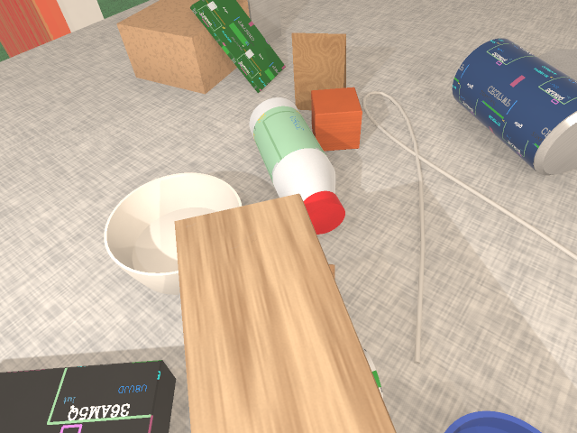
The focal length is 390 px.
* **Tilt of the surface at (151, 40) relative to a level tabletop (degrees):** 90
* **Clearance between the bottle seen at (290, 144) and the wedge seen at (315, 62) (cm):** 5
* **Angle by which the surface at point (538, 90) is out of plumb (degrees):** 58
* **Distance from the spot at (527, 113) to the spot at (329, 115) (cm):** 15
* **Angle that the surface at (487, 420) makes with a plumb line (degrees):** 6
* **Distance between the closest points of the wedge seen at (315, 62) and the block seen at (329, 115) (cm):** 2
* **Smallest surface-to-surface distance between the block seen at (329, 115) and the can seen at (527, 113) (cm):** 10
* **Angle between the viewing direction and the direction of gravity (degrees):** 43
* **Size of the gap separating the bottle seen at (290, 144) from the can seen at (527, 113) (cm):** 15
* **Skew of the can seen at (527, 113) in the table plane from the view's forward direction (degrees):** 13
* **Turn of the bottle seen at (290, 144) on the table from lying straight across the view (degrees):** 73
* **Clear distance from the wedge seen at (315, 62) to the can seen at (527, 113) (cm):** 10
